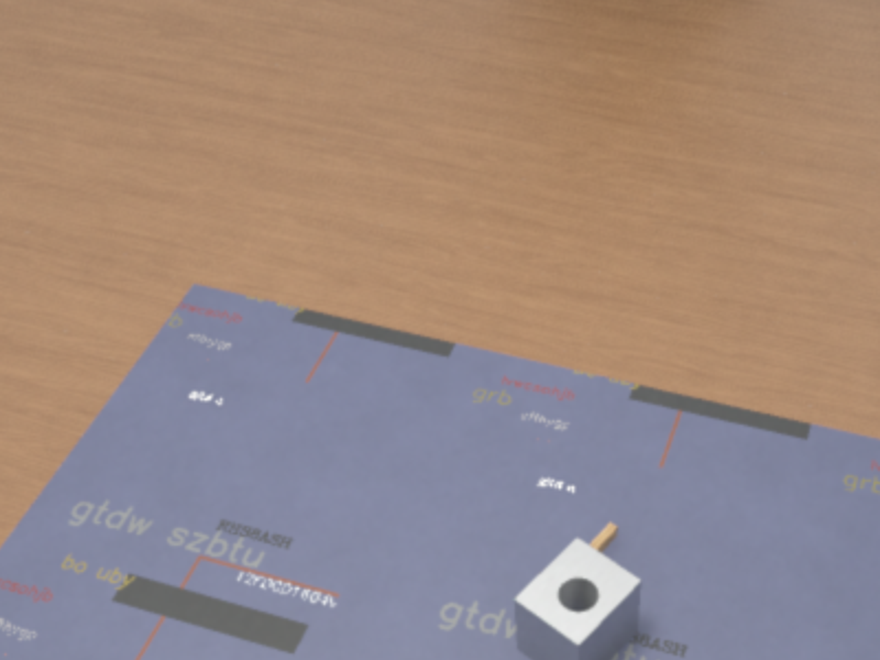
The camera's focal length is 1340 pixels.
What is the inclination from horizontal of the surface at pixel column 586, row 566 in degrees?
1 deg
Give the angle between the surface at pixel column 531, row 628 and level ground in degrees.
90 deg
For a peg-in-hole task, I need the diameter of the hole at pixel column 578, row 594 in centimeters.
3.4 centimeters
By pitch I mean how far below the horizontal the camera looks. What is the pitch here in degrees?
44 deg
